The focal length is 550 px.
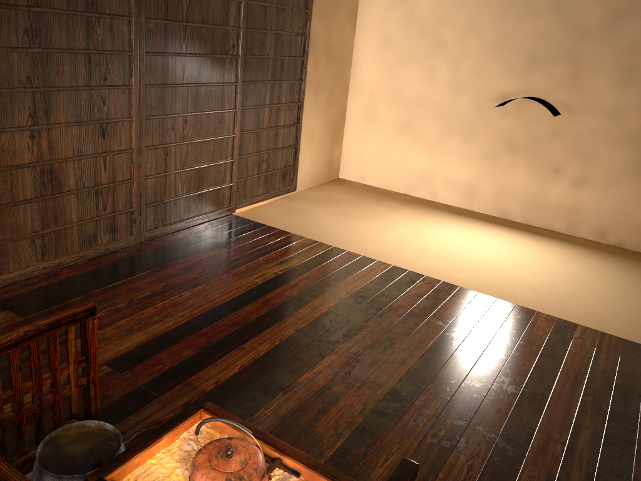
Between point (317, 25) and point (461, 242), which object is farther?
point (317, 25)

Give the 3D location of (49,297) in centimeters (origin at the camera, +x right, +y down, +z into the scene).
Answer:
(-140, 38, 287)

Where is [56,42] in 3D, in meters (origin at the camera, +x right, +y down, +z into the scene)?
(-1.35, -0.93, 2.85)

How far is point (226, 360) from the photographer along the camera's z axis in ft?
8.17

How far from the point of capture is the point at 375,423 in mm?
2184

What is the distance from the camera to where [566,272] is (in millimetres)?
4027

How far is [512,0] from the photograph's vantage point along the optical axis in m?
4.66

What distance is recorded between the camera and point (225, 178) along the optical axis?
4263 millimetres

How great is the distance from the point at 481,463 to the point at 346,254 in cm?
197

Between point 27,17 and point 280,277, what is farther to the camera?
point 280,277

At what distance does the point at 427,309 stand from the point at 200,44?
7.40 feet

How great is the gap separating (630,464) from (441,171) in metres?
3.53

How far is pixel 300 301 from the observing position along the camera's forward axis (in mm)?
3103

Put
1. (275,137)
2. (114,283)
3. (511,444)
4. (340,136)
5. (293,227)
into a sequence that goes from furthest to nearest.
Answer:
1. (340,136)
2. (275,137)
3. (293,227)
4. (114,283)
5. (511,444)

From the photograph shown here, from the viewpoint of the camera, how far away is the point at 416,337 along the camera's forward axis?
2849mm

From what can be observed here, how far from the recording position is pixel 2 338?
5.27ft

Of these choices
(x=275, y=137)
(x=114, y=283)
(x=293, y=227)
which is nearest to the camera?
(x=114, y=283)

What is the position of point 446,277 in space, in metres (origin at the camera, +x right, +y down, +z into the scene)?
(0.85, 0.36, 3.76)

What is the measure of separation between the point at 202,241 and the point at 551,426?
2435 mm

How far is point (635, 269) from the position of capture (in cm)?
421

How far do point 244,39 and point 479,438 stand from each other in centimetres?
309

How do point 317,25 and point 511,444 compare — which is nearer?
point 511,444

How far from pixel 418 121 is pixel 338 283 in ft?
8.29
